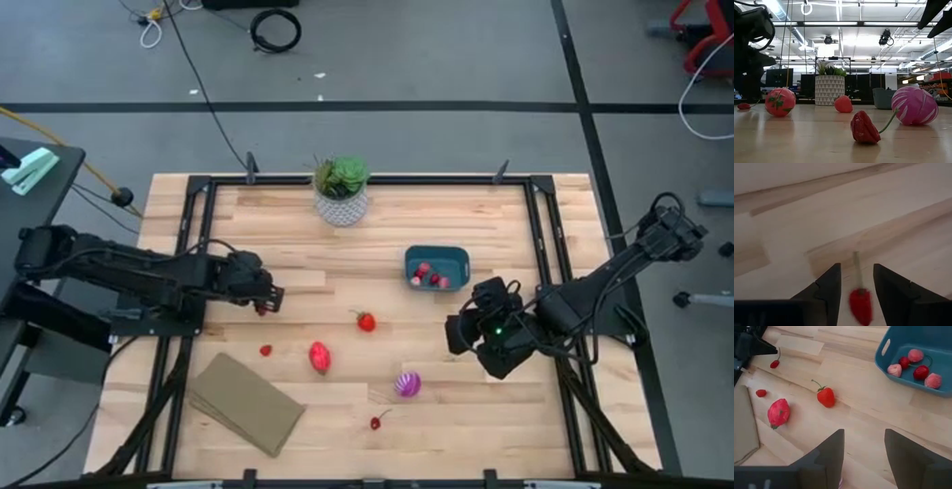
Please compute the straight-line distance between the teal tupperware at (x=935, y=357) and the tiny red cherry at (x=775, y=364). I need it in millimeters.

439

Depth-wise, which is further back, the tiny red cherry at (x=775, y=364) or the teal tupperware at (x=935, y=357)?

tiny red cherry

What's the distance to point (x=776, y=422) from the camera position (millimeters)?

360

Between point (x=776, y=422) and point (x=831, y=351), how far is it (millimeters)?

223

